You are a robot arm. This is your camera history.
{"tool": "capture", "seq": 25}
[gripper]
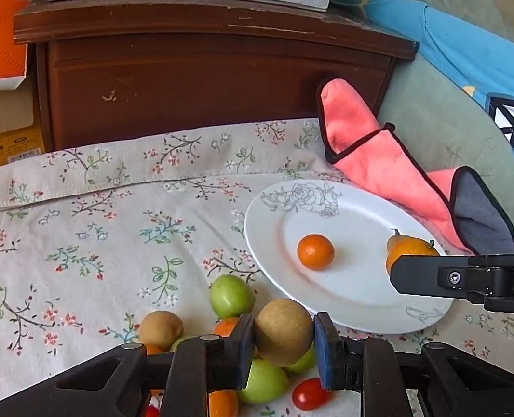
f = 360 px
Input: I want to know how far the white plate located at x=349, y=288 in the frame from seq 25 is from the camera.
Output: 28.1 centimetres.
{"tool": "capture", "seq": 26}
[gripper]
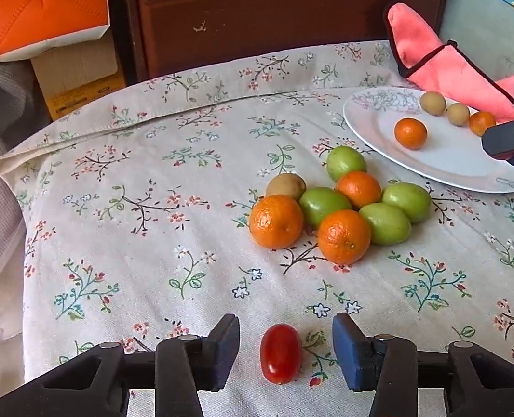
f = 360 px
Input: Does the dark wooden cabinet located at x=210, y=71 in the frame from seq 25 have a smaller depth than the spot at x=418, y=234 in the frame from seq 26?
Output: No.
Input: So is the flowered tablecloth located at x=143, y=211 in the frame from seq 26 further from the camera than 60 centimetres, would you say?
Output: No.
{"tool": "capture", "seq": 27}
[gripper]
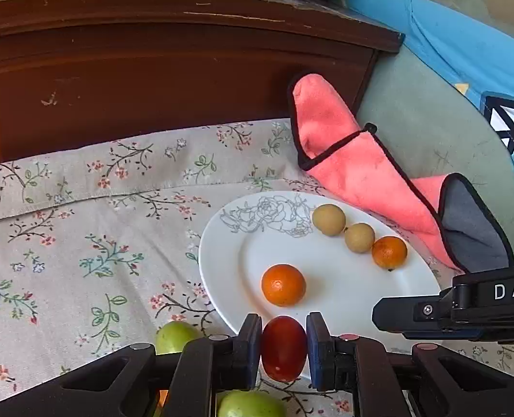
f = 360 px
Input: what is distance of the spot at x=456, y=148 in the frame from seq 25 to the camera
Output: 41.3 centimetres.
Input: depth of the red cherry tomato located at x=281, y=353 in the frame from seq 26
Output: 15.9 centimetres.
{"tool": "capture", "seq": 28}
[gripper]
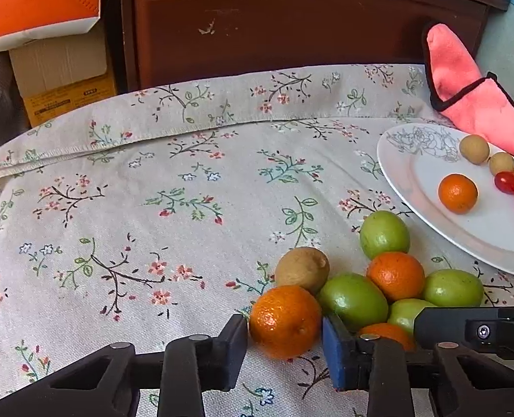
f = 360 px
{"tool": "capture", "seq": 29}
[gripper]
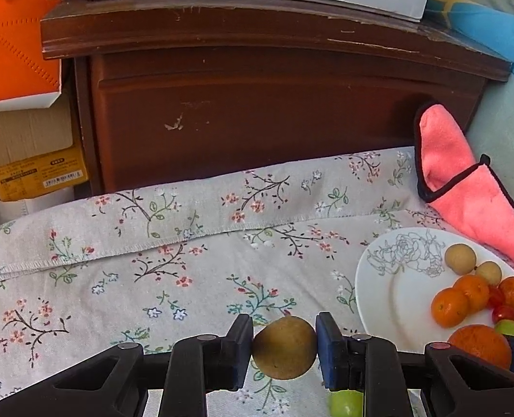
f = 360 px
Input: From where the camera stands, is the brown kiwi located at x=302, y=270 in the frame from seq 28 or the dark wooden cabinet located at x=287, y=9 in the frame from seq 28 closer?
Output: The brown kiwi.
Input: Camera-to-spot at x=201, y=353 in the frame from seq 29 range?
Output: 9.3 centimetres.
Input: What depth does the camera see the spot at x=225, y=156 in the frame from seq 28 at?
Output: 27.9 centimetres.
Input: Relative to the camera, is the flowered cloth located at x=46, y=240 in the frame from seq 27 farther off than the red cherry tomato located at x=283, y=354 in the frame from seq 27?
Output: Yes.
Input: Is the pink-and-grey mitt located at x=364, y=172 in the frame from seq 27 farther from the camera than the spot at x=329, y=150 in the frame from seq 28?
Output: Yes.
